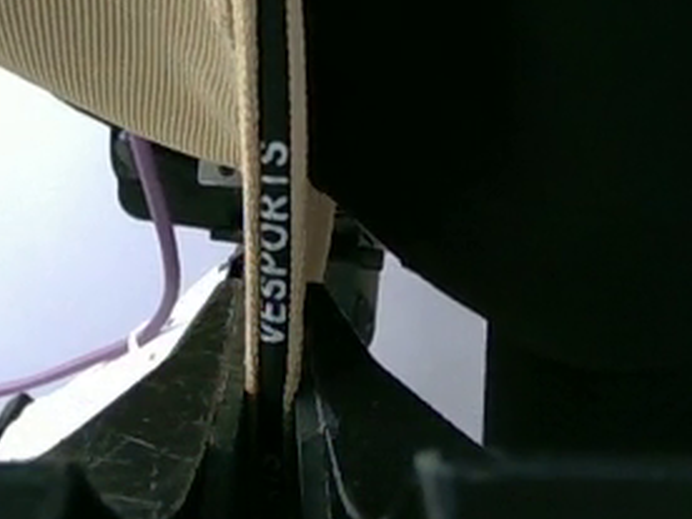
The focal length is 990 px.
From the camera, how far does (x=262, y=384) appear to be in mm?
108

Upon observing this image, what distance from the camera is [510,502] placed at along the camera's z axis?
0.112 ft

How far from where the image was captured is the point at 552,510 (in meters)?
0.034

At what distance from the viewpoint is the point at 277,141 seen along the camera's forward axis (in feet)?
0.323

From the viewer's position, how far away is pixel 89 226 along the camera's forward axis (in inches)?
29.94

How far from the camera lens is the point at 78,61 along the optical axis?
14.7cm

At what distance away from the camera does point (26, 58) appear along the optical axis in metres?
0.149

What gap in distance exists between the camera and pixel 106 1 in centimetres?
13.5

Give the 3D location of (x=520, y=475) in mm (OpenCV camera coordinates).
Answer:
(6, 7, 35)

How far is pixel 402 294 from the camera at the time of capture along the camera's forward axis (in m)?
0.851

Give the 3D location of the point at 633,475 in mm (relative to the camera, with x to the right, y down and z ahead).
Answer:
(10, 7, 35)
